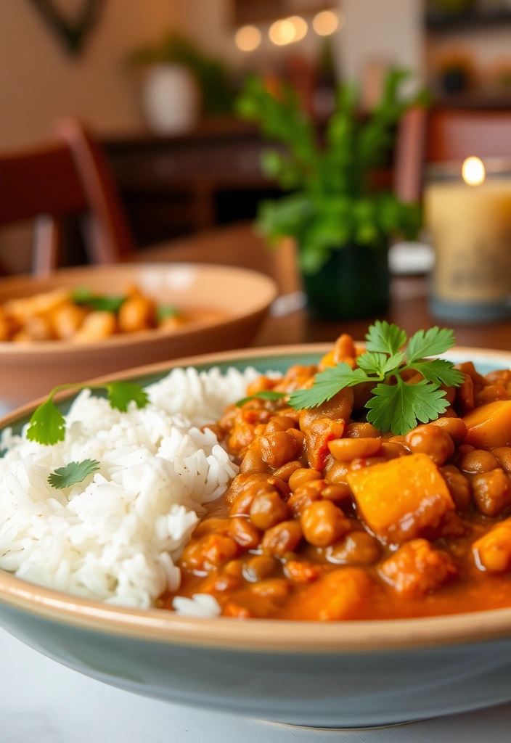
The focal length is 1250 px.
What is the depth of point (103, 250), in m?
1.853
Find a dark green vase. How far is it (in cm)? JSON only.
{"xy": [350, 284], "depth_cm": 128.0}
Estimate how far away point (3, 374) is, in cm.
106.9
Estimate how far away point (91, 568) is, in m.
0.796
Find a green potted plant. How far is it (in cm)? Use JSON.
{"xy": [334, 194], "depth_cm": 129.9}
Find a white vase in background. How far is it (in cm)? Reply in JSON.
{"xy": [170, 99], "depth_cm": 366.8}
